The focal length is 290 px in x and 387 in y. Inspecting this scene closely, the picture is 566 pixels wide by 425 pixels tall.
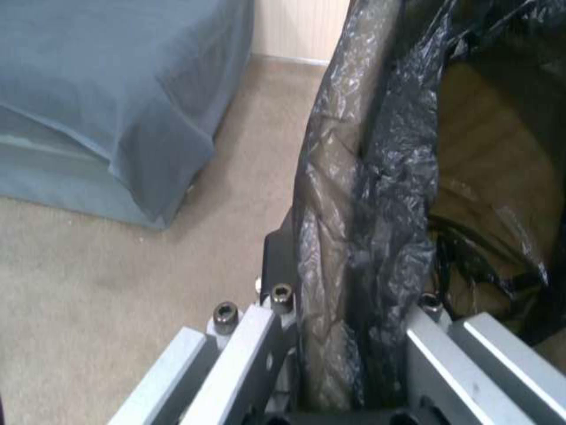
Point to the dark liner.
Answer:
(377, 224)

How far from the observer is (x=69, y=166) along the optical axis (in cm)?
62.9

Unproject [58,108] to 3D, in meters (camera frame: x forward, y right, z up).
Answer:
(0.472, -0.367, 0.133)

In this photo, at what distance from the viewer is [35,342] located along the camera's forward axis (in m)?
0.557

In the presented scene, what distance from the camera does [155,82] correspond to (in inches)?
20.10

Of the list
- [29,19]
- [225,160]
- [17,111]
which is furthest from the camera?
[225,160]

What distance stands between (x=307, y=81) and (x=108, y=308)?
934mm

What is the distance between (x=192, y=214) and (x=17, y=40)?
42.1 centimetres

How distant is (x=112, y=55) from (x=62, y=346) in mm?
424

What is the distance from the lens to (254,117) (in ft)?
3.356

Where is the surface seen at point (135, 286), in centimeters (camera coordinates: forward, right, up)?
(63.3, -32.1, -11.5)

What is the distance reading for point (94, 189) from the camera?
2.172 ft

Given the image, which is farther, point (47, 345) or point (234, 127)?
point (234, 127)

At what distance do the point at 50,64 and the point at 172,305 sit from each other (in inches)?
15.54

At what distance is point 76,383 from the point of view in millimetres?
517

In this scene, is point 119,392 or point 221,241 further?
point 221,241

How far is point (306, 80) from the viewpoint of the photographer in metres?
1.187

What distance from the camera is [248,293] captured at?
0.637 metres
